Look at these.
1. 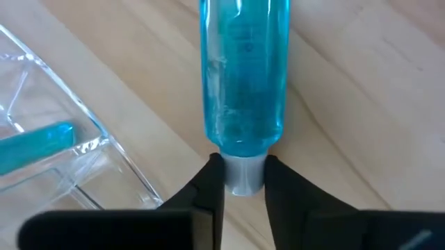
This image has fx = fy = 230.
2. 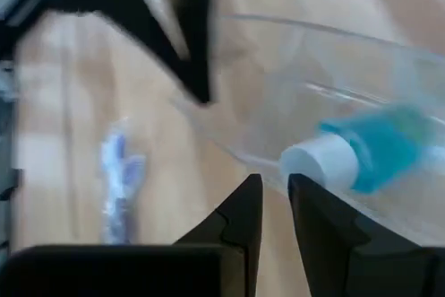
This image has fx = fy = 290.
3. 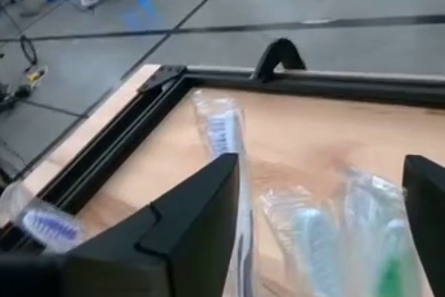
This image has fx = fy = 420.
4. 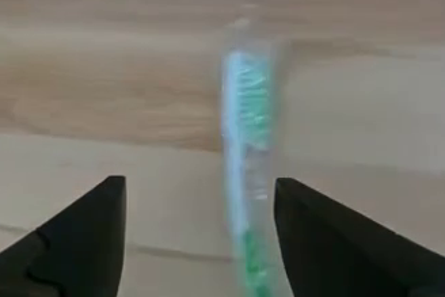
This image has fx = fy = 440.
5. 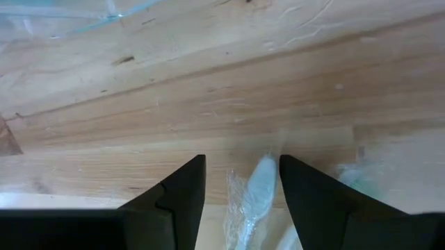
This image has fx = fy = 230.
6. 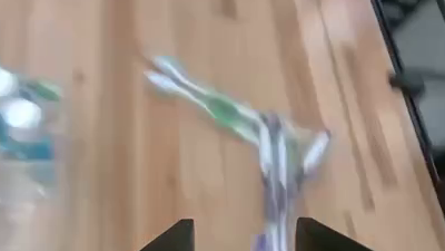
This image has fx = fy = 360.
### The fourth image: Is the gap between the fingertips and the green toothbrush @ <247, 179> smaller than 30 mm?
No.

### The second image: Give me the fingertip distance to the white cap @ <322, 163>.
That's about 18 mm.

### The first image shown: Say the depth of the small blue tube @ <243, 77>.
It's about 87 mm away.

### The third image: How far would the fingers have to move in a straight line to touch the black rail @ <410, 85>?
317 mm.

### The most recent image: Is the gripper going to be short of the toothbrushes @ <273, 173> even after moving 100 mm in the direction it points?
Yes.

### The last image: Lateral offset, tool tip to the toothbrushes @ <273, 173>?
Best guess: 47 mm to the right.

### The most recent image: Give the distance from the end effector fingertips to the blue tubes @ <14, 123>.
approx 299 mm

